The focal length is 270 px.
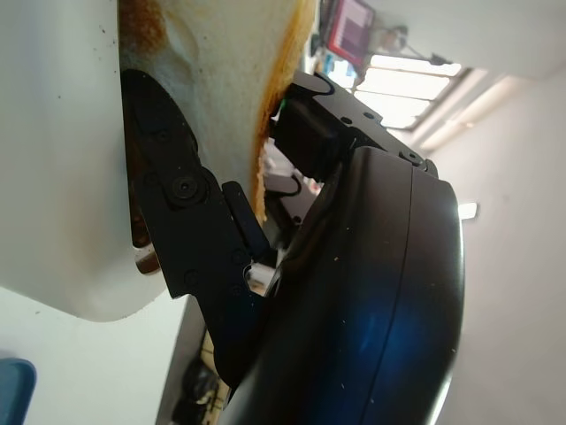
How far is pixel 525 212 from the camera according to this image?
2139 mm

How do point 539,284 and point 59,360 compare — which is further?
point 539,284

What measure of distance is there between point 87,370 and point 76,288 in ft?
1.06

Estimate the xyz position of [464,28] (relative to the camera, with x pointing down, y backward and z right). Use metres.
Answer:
(-1.386, -2.011, 1.476)

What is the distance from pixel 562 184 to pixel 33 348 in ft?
9.54

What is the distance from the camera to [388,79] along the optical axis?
9.942 feet

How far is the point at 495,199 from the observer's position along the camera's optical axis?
244.1 cm

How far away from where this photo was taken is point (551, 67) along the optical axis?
2070 millimetres

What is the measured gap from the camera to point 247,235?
0.256ft

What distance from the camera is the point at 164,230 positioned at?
73mm

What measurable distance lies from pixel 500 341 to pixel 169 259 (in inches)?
115.71

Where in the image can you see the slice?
(225, 81)

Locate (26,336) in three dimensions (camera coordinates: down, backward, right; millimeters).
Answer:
(113, -227, -217)

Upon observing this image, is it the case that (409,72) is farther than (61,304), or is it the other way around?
(409,72)

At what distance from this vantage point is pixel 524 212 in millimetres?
2145

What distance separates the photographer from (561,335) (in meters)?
1.69

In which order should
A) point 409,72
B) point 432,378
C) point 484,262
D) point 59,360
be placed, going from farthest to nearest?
1. point 409,72
2. point 484,262
3. point 59,360
4. point 432,378

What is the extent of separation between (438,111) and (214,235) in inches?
148.21
